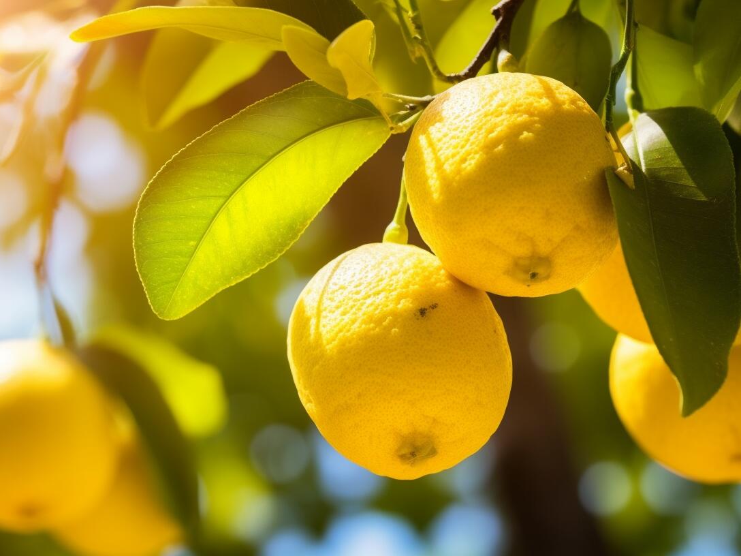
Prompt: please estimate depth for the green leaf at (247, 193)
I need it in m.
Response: 0.444 m

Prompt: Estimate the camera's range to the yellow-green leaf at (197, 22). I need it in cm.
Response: 41.5 cm

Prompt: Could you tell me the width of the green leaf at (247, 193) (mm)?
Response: 44 mm

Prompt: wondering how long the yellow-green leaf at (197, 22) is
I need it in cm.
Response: 6.9 cm

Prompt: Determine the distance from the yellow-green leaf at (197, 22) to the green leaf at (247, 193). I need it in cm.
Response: 5.8 cm

